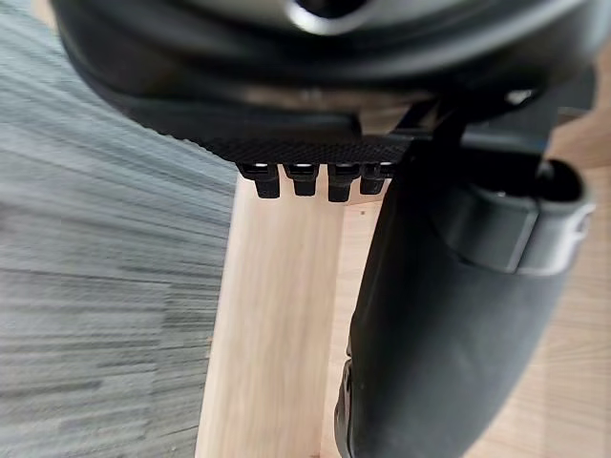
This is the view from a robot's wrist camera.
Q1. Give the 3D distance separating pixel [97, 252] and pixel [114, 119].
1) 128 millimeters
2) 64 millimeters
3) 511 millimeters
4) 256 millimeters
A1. 4) 256 millimeters

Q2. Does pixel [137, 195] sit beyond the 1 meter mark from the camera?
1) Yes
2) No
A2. 2) No

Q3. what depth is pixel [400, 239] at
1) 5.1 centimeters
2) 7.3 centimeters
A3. 1) 5.1 centimeters

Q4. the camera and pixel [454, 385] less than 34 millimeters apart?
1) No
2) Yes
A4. 1) No

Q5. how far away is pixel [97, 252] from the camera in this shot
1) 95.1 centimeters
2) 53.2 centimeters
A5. 2) 53.2 centimeters

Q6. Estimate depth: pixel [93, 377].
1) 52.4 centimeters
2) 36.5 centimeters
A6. 1) 52.4 centimeters

